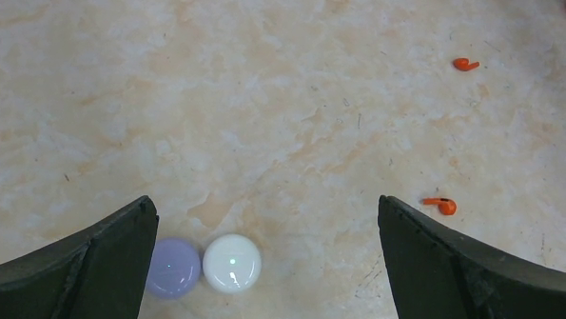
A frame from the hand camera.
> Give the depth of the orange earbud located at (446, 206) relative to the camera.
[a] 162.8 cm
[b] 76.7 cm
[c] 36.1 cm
c
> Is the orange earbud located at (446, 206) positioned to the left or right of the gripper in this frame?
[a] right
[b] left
a
